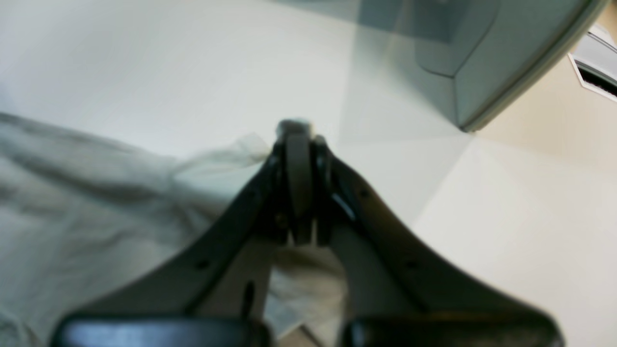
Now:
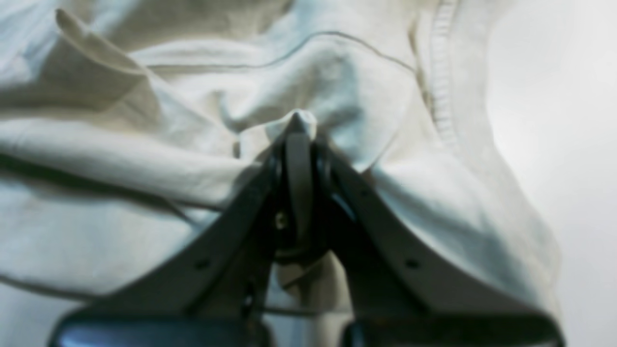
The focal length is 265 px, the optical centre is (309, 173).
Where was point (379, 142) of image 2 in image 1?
out of view
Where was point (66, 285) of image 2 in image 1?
out of view
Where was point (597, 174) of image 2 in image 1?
out of view
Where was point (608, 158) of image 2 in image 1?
out of view
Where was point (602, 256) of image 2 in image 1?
out of view
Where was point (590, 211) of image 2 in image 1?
out of view
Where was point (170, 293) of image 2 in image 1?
on the gripper
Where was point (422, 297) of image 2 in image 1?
on the gripper
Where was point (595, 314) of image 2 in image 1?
out of view
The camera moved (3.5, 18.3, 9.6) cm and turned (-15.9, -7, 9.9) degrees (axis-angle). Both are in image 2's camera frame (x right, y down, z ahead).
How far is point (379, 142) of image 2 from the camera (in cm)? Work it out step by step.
Same point in image 1: out of view, so can't triangulate
Depth by eye ≈ 11.8 cm
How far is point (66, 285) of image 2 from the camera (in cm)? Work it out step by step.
Same point in image 1: out of view, so can't triangulate
Depth by eye ≈ 10.9 cm
